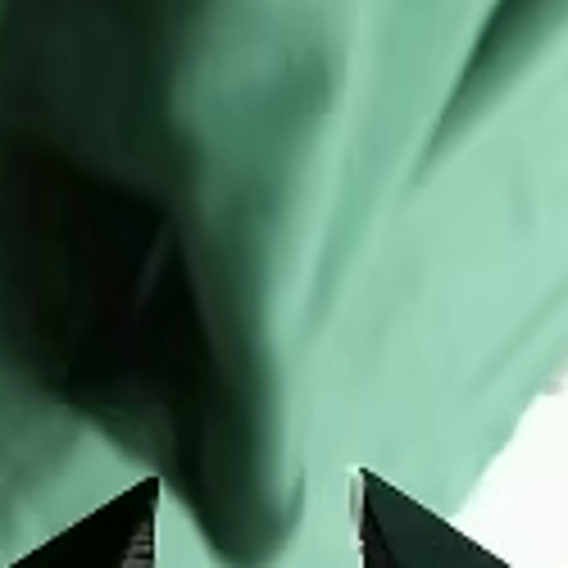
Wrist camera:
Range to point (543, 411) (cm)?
47.7
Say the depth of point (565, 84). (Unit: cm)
29.4
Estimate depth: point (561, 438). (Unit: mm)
535
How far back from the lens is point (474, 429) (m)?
0.389
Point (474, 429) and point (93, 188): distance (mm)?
247
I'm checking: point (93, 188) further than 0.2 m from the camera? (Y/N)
N
